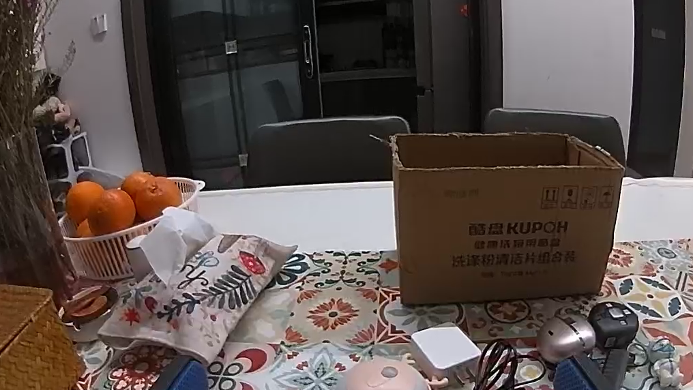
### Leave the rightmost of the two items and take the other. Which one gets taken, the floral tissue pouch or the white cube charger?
The floral tissue pouch

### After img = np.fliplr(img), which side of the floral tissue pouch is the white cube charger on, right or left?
Left

